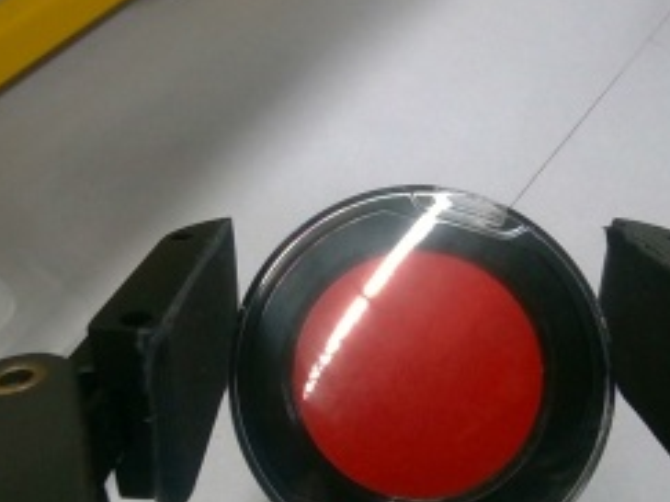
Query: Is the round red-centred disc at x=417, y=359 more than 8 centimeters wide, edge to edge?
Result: no
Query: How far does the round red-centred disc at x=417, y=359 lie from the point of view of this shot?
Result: 87 millimeters
